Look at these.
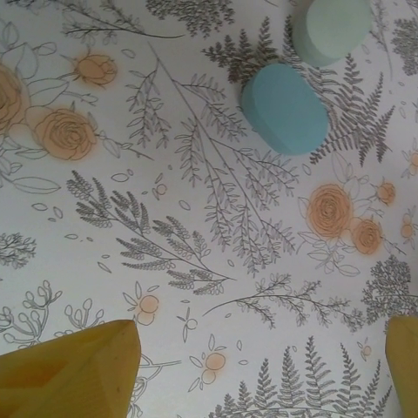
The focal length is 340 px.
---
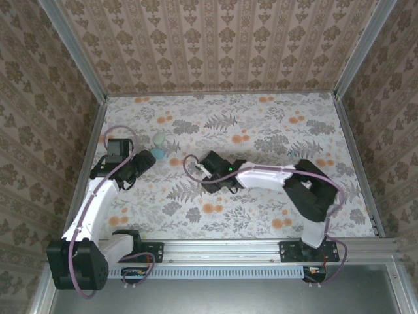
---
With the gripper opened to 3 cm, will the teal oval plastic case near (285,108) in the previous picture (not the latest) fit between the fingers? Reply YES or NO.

NO

